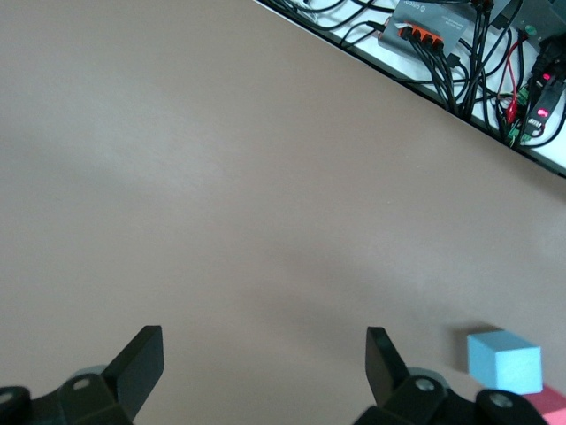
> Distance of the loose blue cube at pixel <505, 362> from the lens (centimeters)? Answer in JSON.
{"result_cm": 43.3}
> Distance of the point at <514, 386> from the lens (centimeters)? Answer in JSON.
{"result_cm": 43.6}
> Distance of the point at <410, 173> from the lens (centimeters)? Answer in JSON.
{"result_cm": 47.6}
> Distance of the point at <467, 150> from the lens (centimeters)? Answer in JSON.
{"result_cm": 48.3}
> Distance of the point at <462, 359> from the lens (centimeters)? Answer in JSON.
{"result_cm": 49.3}
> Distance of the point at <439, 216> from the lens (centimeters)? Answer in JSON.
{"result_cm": 48.2}
